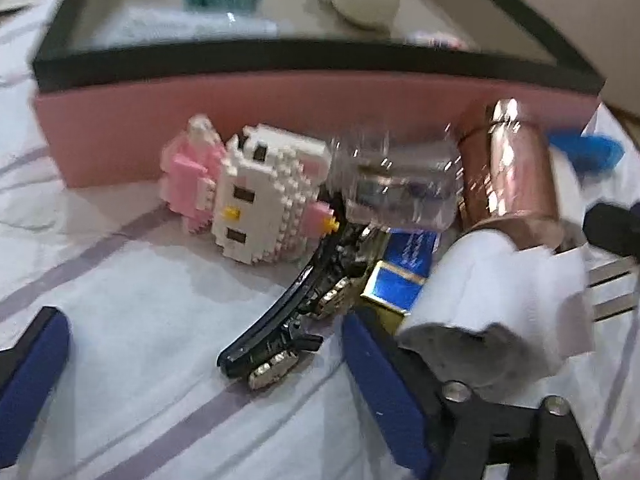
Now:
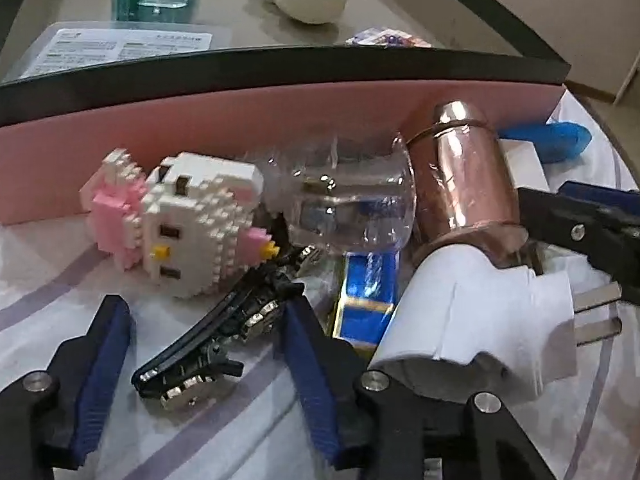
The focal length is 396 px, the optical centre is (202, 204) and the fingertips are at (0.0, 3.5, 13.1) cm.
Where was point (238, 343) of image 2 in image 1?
[311, 319]
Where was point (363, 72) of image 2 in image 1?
[420, 67]
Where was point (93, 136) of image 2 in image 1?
[168, 106]
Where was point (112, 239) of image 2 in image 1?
[184, 200]
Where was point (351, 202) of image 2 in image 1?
[401, 184]
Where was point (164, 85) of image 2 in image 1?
[239, 63]
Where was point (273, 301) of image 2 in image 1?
[341, 279]
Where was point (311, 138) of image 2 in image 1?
[367, 125]
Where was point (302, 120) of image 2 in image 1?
[362, 109]
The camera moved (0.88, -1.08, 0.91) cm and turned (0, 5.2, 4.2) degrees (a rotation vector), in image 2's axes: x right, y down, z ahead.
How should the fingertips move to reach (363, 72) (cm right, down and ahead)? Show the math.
Match in image 1: (420, 67)
Lens distortion: too large to triangulate
Estimated depth ≈ 12.1 cm
Right of the camera ≈ 5.4 cm
Down from the camera ≈ -4.5 cm
From the fingertips = (right, down, depth) − fingertips = (5.4, -4.5, 12.1) − (0.0, 3.5, 13.1) = (5.4, -8.0, -1.0) cm
Between the fingers? no
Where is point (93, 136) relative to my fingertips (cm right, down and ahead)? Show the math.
Match in image 1: (168, 106)
Lens distortion: too large to triangulate
Estimated depth ≈ 12.0 cm
Right of the camera = (x − centre x) × depth / focal length = (93 − 202) × 12.0 / 396 = -3.3 cm
Down from the camera = (y − centre y) × depth / focal length = (136 − 204) × 12.0 / 396 = -2.1 cm
From the fingertips = (right, down, depth) − fingertips = (-3.3, -2.1, 12.0) − (0.0, 3.5, 13.1) = (-3.3, -5.6, -1.1) cm
Between the fingers? no
